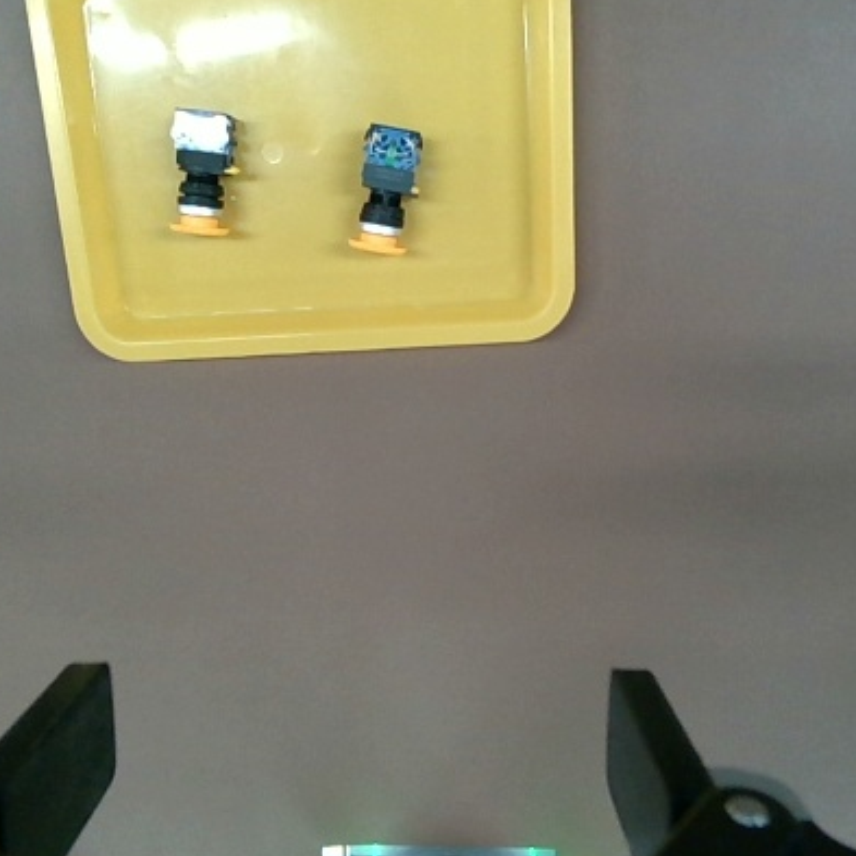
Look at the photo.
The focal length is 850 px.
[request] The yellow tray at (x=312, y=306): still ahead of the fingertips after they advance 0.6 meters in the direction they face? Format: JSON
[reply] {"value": false}
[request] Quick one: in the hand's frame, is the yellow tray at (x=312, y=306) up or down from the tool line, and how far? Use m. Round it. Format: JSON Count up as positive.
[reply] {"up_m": 0.06}
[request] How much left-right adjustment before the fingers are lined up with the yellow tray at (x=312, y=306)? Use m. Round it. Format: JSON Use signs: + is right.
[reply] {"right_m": -0.06}
